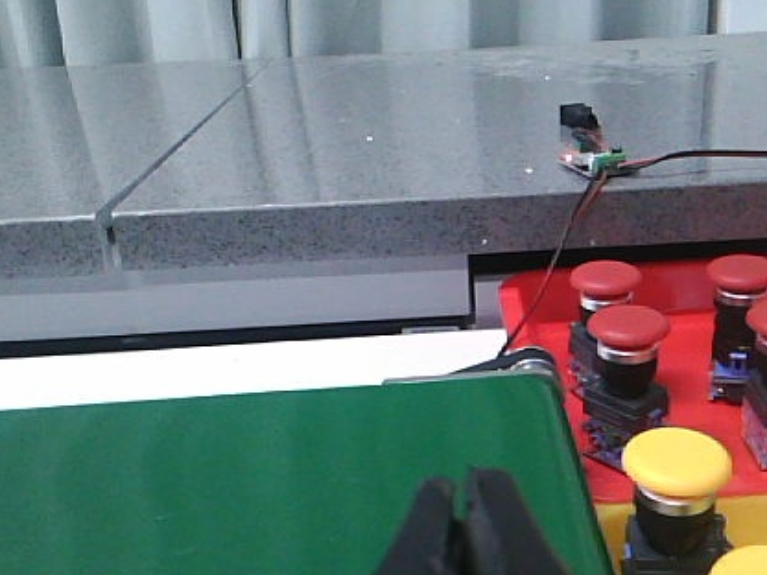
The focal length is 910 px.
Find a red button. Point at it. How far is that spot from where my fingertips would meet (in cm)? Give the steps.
Where the fingertips would meet: at (480, 546), depth ≈ 11.7 cm
Red button: at (624, 327), depth ≈ 42.2 cm
Ahead = object depth - fingertip depth = 42.2 - 11.7 = 30.5 cm
Right of the fingertips ≈ 7.5 cm
Down from the fingertips ≈ -1.8 cm
Distance = sqrt(ahead^2 + right^2 + down^2) = sqrt(30.5^2 + 7.5^2 + (-1.8)^2) = 31.5 cm
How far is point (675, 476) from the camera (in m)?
0.315
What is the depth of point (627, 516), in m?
0.373
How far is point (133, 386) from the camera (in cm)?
55.8
